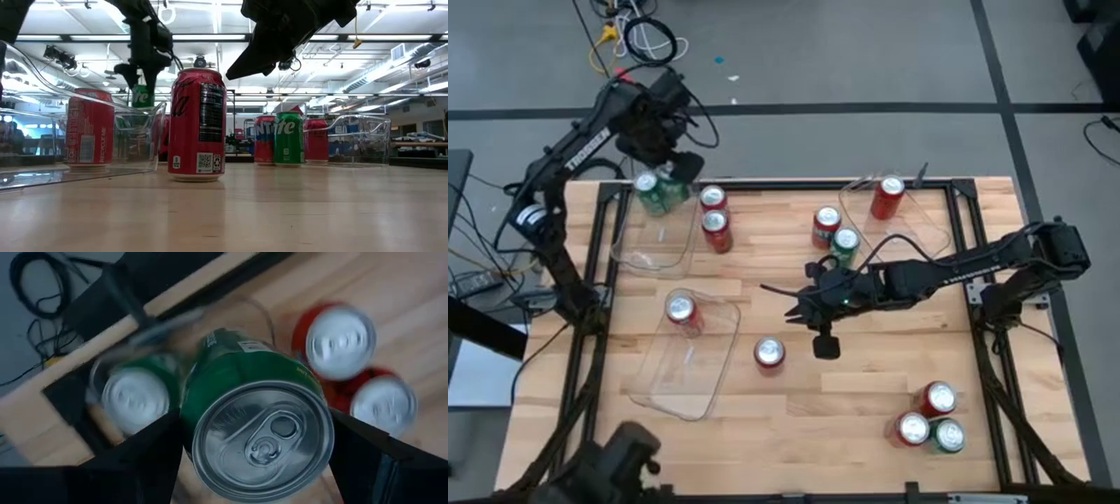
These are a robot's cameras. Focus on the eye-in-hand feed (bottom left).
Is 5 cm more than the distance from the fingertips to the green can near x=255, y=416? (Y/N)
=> Y
